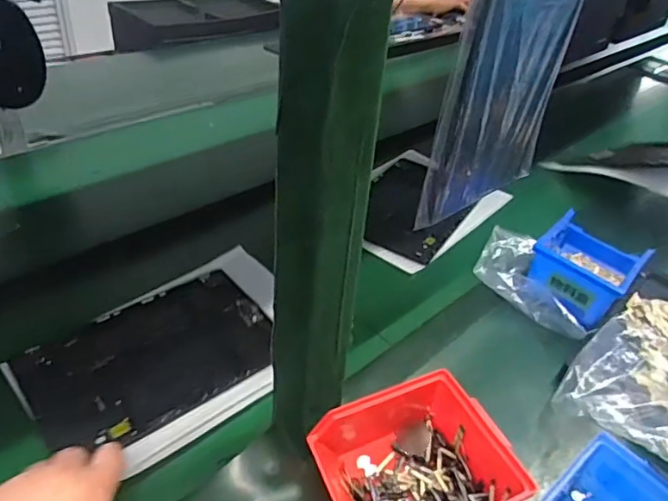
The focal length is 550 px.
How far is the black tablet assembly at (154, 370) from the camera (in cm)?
54.9
